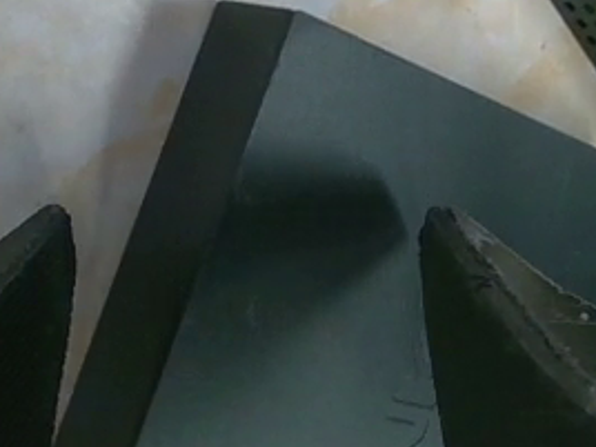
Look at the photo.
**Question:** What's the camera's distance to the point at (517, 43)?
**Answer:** 7.7 in

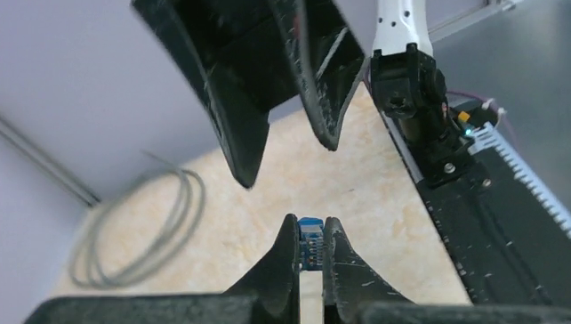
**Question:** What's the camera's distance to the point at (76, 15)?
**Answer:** 28.8 in

